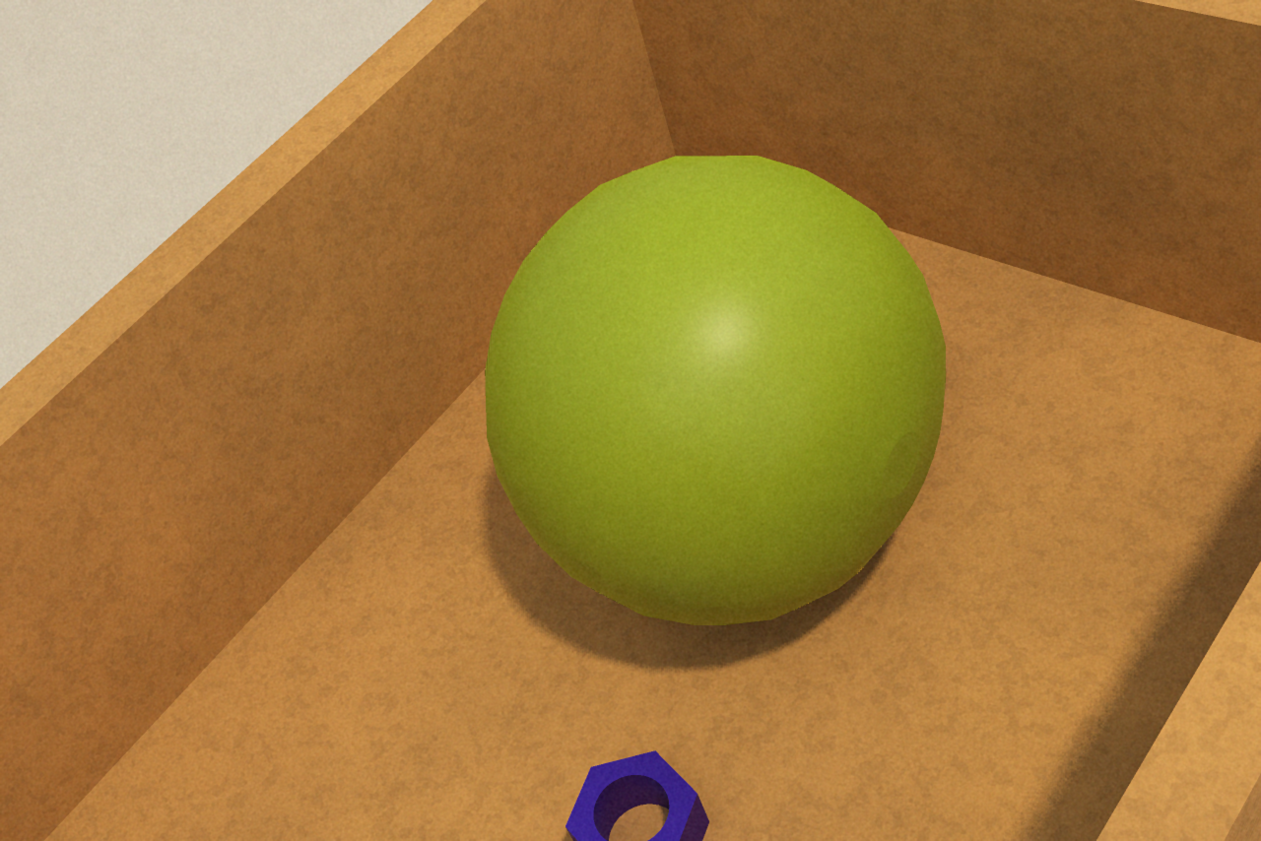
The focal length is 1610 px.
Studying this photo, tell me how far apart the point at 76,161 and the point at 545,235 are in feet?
0.761

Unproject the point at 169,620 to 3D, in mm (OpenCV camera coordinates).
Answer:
(-86, 38, 302)

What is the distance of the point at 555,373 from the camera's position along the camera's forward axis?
0.245 metres

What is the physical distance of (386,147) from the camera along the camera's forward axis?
0.305 m

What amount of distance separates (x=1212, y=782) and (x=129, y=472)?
0.616ft

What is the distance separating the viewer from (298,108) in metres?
0.439

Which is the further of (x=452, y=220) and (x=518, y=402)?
(x=452, y=220)

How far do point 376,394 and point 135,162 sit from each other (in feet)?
0.512

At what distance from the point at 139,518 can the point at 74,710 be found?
37 mm

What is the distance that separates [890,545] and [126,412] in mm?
138

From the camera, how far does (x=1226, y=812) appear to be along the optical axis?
0.173 metres

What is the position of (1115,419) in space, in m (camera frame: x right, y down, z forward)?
(0.091, 0.000, 0.301)

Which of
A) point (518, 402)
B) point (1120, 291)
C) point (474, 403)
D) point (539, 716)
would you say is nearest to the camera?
point (518, 402)

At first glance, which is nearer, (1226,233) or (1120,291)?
(1226,233)

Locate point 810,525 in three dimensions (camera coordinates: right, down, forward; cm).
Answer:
(2.7, 1.6, 24.6)

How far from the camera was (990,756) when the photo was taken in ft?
0.861

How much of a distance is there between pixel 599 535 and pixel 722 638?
0.167 feet

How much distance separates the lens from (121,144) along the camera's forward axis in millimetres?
448

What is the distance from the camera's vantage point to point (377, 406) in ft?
1.074

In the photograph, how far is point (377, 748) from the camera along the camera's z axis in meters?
0.292

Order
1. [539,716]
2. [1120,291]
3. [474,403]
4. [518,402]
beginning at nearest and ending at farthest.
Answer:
[518,402] → [539,716] → [1120,291] → [474,403]

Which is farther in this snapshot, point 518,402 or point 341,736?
point 341,736

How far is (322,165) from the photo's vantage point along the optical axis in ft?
0.964
